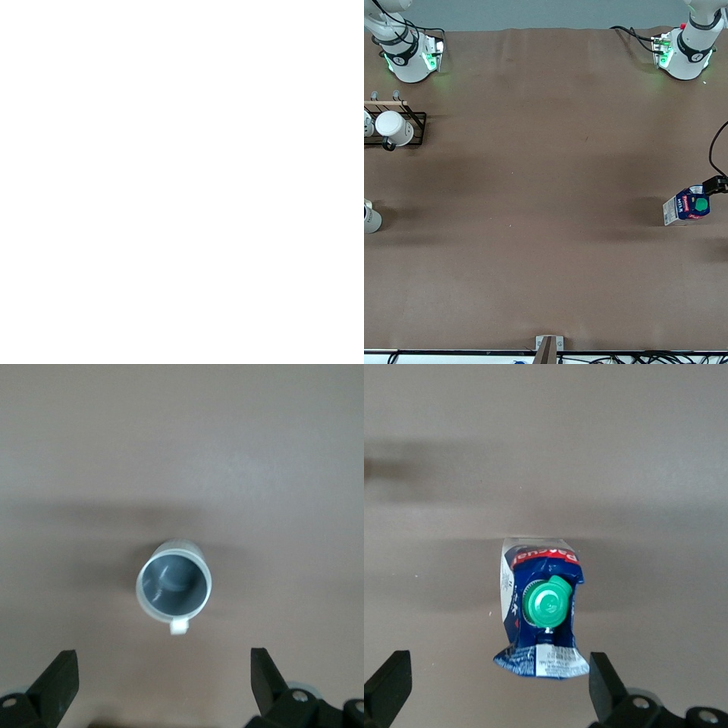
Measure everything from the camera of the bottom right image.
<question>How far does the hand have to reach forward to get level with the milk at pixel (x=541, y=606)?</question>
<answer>3.7 cm.</answer>
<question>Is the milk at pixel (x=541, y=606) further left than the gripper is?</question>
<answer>No.</answer>
